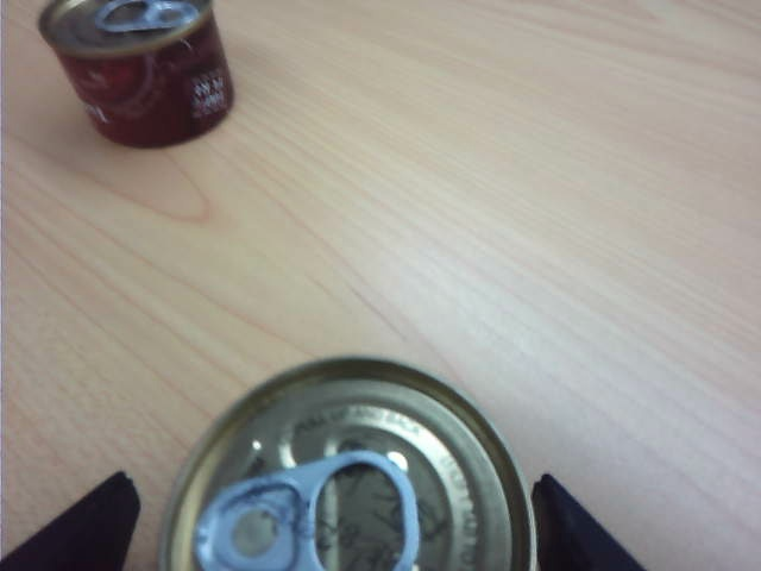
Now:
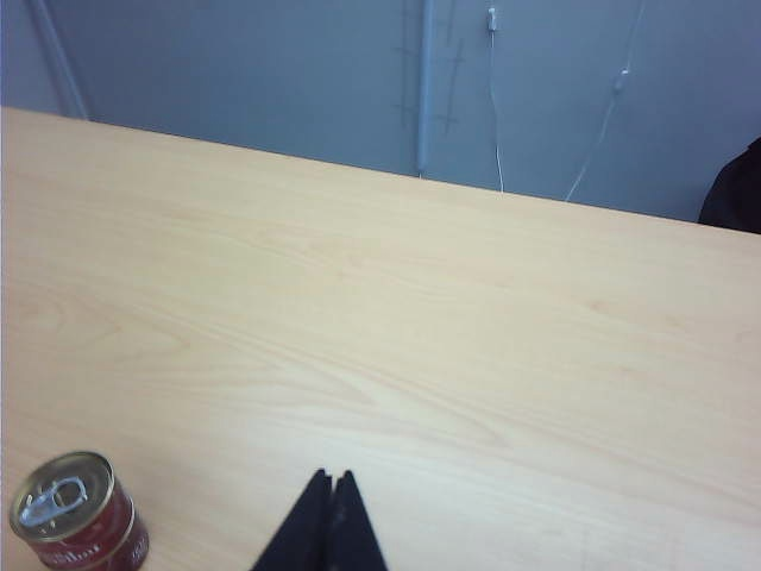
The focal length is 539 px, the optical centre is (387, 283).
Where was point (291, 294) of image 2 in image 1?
out of view
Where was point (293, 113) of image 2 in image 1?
out of view
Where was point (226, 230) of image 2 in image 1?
out of view
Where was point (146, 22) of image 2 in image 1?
out of view
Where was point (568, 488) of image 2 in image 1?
out of view
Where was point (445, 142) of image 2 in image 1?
out of view
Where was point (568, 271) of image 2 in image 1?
out of view
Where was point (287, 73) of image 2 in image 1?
out of view
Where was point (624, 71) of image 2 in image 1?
out of view
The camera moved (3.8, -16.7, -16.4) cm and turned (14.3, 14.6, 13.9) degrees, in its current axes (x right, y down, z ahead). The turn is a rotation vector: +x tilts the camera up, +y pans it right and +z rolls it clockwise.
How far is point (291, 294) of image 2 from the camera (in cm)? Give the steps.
In image 1: out of view, so can't triangulate
Depth ≈ 55.1 cm
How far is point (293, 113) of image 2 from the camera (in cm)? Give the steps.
In image 1: out of view, so can't triangulate
Depth ≈ 218.6 cm
